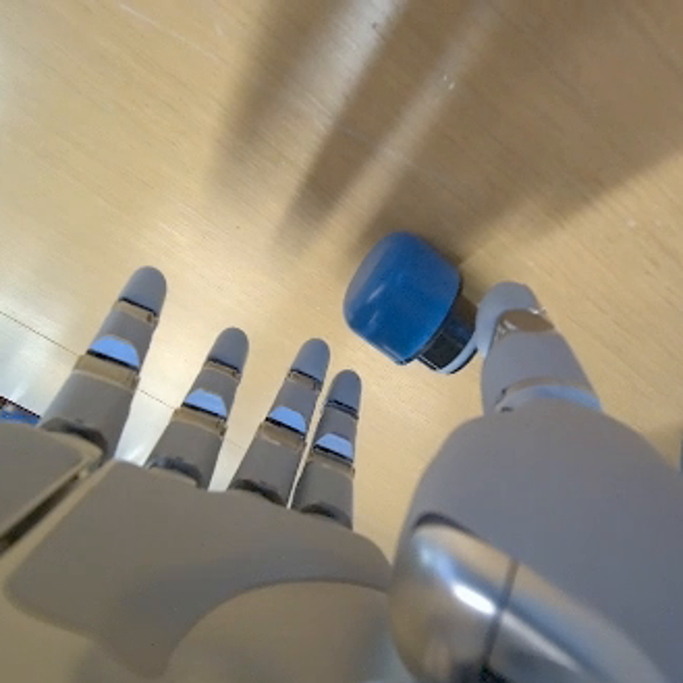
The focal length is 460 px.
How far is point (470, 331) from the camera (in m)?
0.195
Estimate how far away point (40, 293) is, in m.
0.477
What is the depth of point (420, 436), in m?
0.386
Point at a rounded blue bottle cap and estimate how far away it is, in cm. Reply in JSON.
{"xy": [405, 283], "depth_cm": 18.2}
